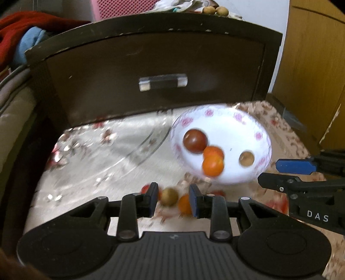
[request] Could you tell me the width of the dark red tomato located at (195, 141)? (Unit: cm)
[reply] roughly 3.9 cm
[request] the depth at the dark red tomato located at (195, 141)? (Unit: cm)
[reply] Approximately 24.9 cm.
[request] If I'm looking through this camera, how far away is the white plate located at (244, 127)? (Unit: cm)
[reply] Somewhere near 29.8 cm.
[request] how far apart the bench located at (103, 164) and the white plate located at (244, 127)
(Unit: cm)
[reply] I get 27.6 cm.
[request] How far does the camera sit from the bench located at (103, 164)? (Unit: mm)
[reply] Around 267 mm.
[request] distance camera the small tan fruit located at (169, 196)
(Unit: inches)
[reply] Approximately 8.4 in.
